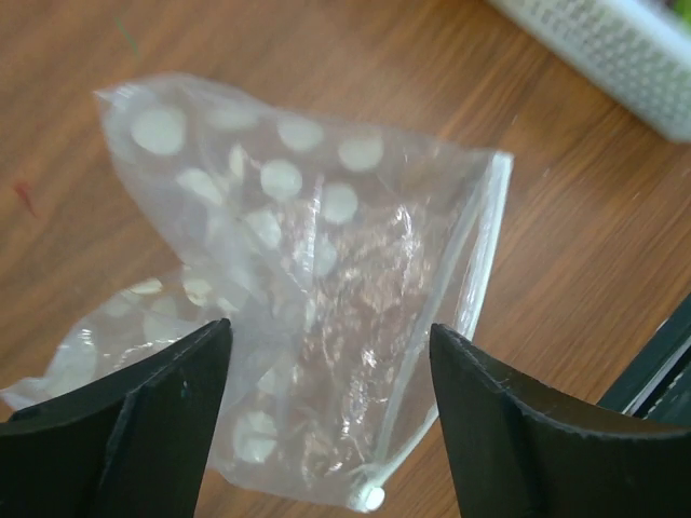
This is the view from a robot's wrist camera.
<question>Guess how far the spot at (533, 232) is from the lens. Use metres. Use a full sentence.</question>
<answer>The distance between the camera and the spot at (533, 232) comes out to 0.319 meters.</answer>
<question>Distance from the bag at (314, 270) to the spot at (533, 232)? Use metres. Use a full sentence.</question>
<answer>The bag at (314, 270) lies at a distance from the spot at (533, 232) of about 0.169 meters.</answer>
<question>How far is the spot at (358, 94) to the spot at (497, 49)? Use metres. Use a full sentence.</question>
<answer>In the real scene, the spot at (358, 94) and the spot at (497, 49) are separated by 0.113 meters, point to point.</answer>
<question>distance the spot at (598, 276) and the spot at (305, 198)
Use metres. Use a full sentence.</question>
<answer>The vector from the spot at (598, 276) to the spot at (305, 198) has a length of 0.234 meters.</answer>
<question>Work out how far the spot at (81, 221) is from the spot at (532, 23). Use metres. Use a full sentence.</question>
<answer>The vector from the spot at (81, 221) to the spot at (532, 23) has a length of 0.350 meters.</answer>
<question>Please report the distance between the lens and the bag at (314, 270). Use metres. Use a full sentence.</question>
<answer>The bag at (314, 270) has a depth from the camera of 0.300 meters.</answer>
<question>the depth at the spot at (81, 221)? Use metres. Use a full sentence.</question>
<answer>The spot at (81, 221) appears at a camera distance of 0.281 meters.</answer>
